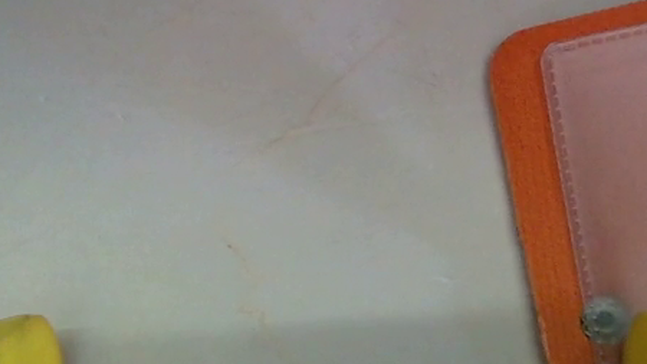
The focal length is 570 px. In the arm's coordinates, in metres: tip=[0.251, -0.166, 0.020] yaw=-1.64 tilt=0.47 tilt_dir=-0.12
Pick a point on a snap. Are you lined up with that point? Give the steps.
Snap: at (604, 320)
Where the gripper would land: (338, 331)
Offset right in the image ≈ 0.047 m
Offset up in the image ≈ 0.002 m
Image right, in the arm's axes = (cos(yaw), sin(yaw)) = (cos(-1.64), sin(-1.64)) = (-0.069, -0.998)
Image up, in the arm's axes = (-sin(yaw), cos(yaw)) = (0.998, -0.069)
Move = offset right × image right + offset up × image up = 0.047 × (-0.069, -0.998) + 0.002 × (0.998, -0.069) = (-0.001, -0.047) m
Target = tip + move = (0.251, -0.166) + (-0.001, -0.047) = (0.250, -0.213) m
Length of the move = √((-0.001)² + (-0.047)²) = 0.047 m
Lined up (within 0.02 m)? 0.047 ≥ 0.02, so no
